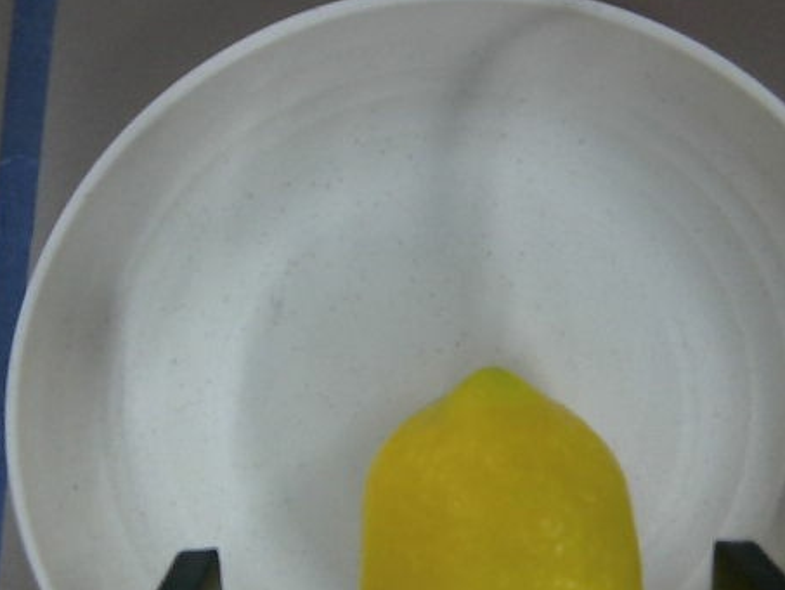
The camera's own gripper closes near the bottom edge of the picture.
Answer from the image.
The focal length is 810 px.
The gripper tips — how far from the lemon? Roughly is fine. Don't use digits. Two centimetres.
